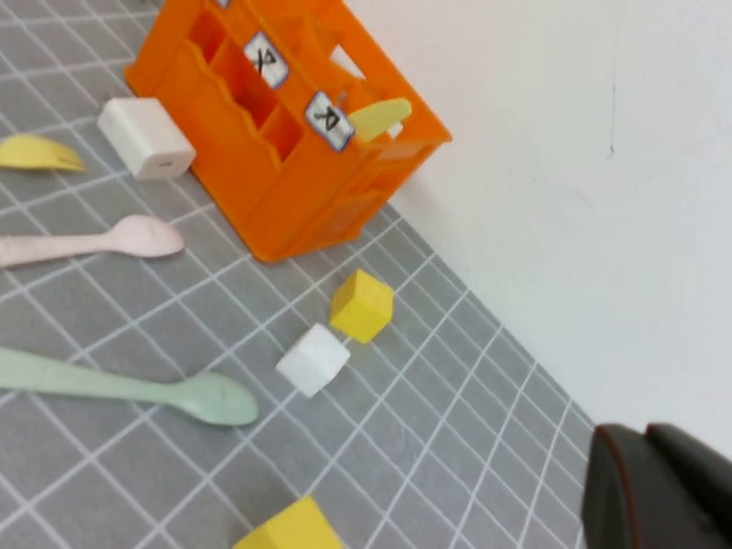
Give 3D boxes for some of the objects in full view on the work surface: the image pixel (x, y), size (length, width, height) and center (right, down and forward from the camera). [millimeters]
- white cube: [318, 356]; [33, 29, 30]; [-37, 60, 465] mm

